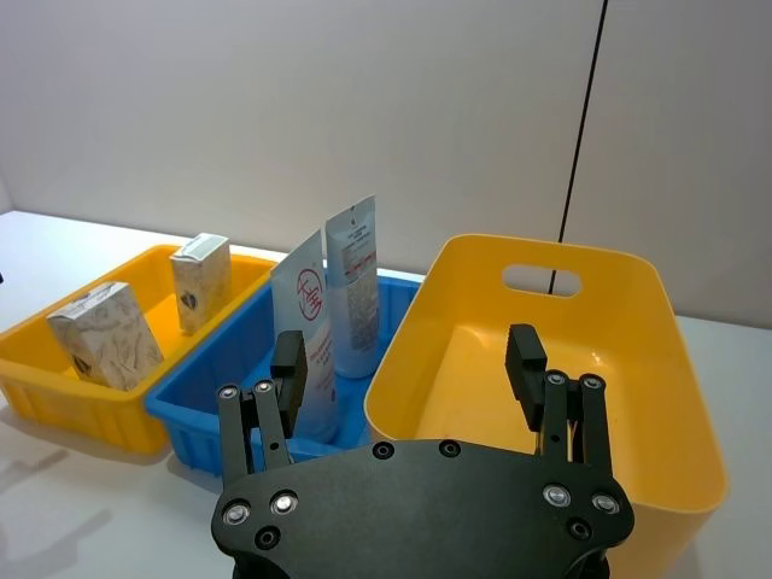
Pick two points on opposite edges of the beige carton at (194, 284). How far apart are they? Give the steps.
True size ≈ 6.1 cm
Endpoints: (174, 286), (230, 281)
Size in pixels = √((230 − 174)² + (286 − 281)²) = 56 px
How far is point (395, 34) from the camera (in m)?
0.55
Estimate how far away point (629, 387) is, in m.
0.44
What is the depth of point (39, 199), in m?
0.84
